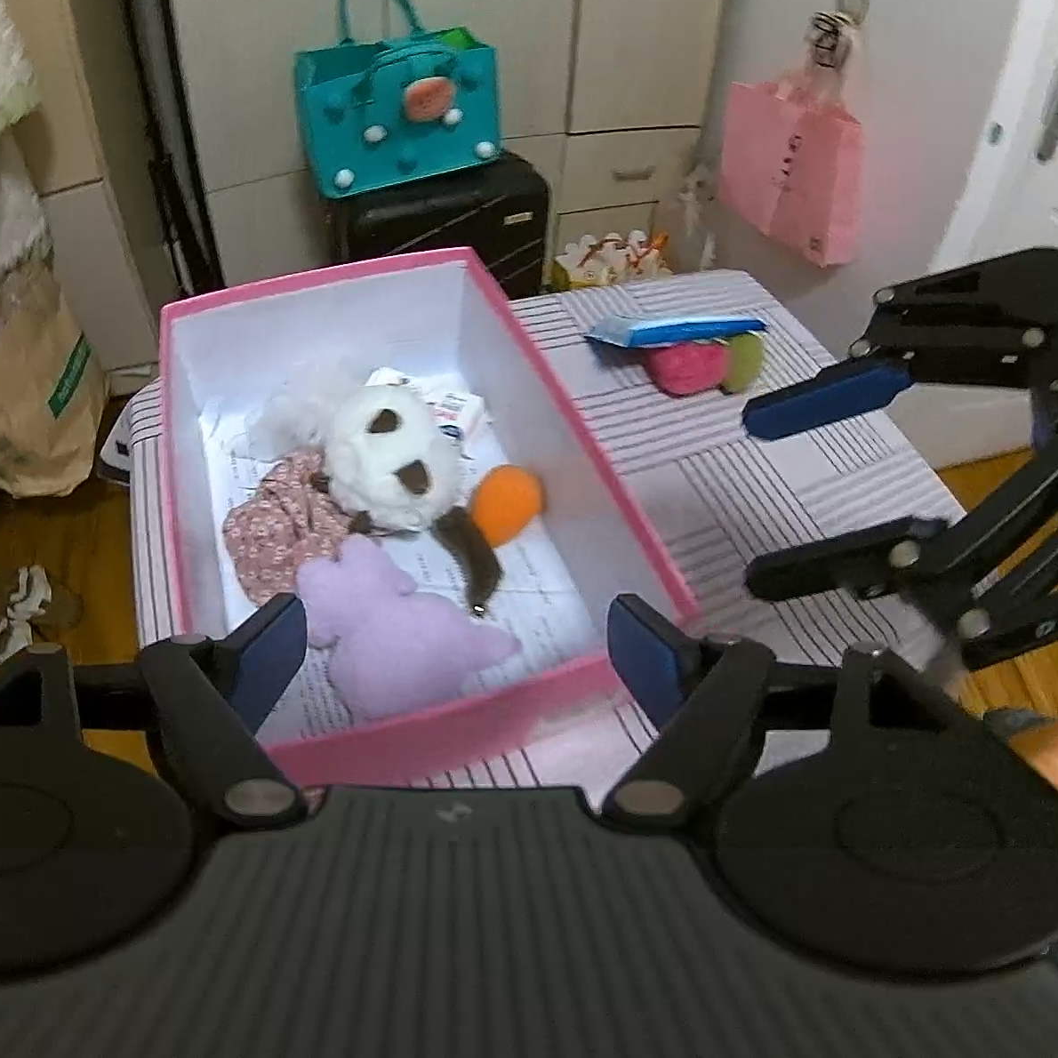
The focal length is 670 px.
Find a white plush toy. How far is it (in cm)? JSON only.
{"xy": [390, 466], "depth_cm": 35.9}
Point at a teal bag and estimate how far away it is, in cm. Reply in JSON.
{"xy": [386, 112], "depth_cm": 86.6}
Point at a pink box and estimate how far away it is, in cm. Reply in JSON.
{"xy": [425, 313], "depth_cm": 45.5}
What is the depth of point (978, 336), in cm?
15.4
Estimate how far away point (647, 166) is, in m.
1.309
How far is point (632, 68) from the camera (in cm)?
111.4
